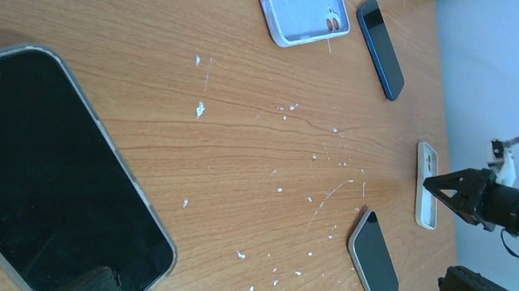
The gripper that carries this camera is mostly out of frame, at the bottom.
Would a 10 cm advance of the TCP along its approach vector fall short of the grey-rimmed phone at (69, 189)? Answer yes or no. No
